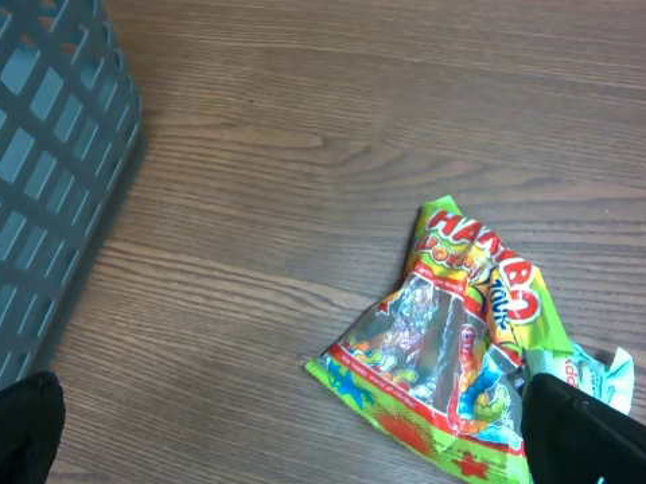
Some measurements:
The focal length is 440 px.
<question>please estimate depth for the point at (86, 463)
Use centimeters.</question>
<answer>28.8 centimeters.</answer>
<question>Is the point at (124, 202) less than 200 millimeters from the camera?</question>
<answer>Nope.</answer>
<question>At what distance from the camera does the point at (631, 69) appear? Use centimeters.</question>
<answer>38.0 centimeters.</answer>
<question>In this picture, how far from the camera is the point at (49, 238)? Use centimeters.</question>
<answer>24.7 centimeters.</answer>
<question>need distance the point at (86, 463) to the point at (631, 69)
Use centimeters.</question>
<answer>52.1 centimeters.</answer>
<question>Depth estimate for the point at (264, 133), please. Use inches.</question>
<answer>14.4 inches.</answer>
